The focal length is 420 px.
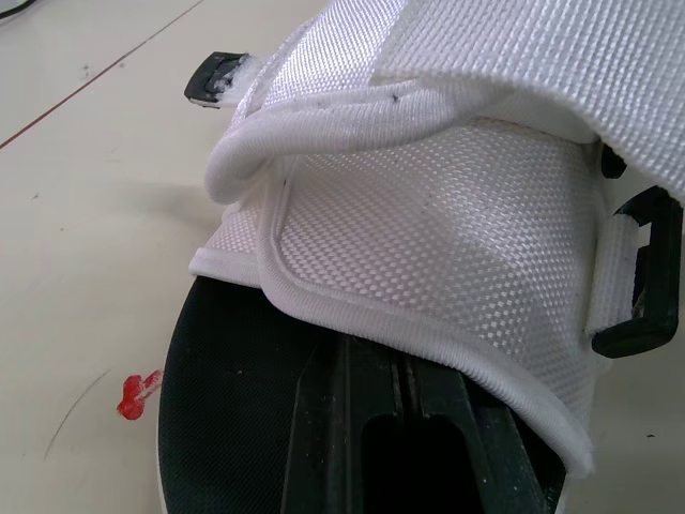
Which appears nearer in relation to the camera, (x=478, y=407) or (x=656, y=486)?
(x=478, y=407)

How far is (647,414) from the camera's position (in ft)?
0.318

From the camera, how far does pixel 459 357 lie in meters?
0.065

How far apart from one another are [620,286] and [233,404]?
8.3cm

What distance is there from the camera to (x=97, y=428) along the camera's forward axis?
3.83 inches

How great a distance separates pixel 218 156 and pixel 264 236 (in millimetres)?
19

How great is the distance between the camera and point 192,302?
0.103 meters

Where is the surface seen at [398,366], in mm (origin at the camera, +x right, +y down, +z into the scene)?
(9, 16, 64)

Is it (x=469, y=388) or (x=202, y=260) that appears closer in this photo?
(x=469, y=388)

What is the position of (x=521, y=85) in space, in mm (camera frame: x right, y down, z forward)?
(26, -25, 60)

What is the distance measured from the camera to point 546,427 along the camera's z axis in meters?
0.072

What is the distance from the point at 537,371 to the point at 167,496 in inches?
3.02

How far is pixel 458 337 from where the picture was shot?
66mm

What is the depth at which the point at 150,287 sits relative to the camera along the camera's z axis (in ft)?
0.423

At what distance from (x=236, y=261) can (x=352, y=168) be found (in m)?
0.031

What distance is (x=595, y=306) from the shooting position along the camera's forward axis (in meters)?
0.084

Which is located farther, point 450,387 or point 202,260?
point 202,260
